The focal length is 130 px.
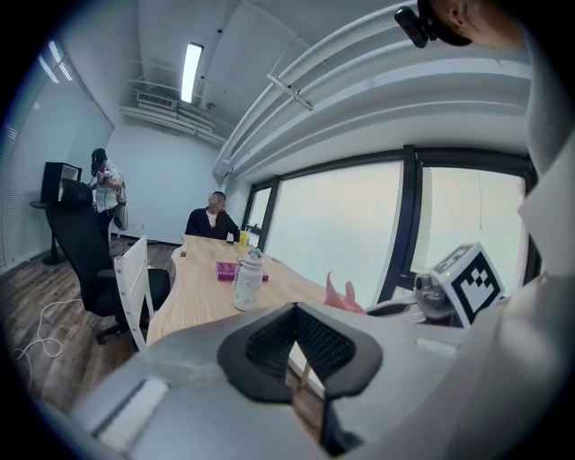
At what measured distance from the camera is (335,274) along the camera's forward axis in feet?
3.518

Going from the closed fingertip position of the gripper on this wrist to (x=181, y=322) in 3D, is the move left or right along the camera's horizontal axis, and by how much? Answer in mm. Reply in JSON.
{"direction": "left", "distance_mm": 267}

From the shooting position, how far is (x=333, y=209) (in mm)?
1190

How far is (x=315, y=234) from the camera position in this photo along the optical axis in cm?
130.8

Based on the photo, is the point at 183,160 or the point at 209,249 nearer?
the point at 209,249

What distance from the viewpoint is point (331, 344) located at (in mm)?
64

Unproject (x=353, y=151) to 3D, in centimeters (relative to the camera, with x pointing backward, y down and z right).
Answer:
(-98.0, -67.6, 53.6)

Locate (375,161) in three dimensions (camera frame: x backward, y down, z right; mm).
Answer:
(-919, -572, 691)

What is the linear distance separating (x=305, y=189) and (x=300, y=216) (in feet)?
1.100

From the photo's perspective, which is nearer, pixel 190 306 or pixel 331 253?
pixel 190 306

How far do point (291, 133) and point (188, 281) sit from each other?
1546mm

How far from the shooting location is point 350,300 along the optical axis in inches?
6.52

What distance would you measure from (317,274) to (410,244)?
31.23 inches

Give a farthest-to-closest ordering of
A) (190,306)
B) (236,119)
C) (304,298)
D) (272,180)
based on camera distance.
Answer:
(236,119), (272,180), (304,298), (190,306)

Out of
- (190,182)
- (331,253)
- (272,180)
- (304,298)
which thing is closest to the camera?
(304,298)

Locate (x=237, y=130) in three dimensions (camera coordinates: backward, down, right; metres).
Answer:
(-1.309, -1.180, -0.607)

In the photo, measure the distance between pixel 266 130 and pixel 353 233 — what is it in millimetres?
1351

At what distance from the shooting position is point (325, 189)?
1298mm

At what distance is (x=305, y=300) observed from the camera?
535mm

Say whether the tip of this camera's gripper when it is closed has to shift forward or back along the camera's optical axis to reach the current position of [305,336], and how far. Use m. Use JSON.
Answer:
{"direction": "back", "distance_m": 0.023}

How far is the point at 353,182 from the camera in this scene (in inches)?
42.37

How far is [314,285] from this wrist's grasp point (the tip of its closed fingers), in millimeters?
703

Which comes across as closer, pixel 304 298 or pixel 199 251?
pixel 304 298

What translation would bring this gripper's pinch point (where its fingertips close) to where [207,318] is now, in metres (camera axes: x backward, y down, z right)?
(-0.176, 0.174, -0.224)

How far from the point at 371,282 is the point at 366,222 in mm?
443

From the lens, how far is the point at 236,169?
100.21 inches

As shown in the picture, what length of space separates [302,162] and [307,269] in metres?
1.141
